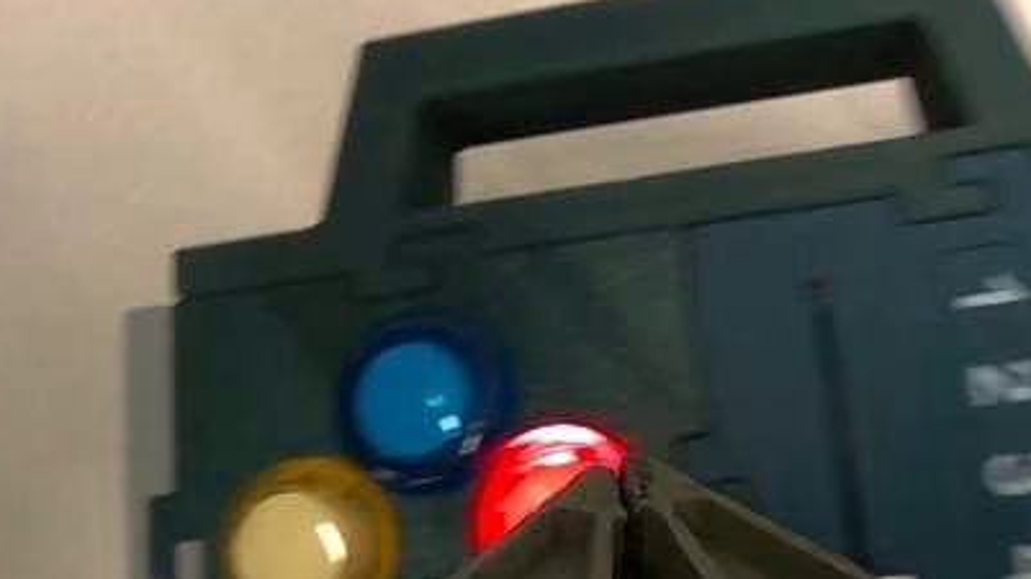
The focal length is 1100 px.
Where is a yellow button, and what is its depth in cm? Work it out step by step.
Pixel: (312, 526)
Edges: (219, 550), (397, 550)
Size in pixels = 397 − 219 = 178 px
Physical size ≈ 3.1 cm
Distance from the camera = focal length × physical size ÷ size in pixels = 1100 × 3.1 ÷ 178 = 19.2 cm
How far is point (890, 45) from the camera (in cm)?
20.2
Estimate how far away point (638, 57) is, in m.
0.202
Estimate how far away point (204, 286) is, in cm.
20.9
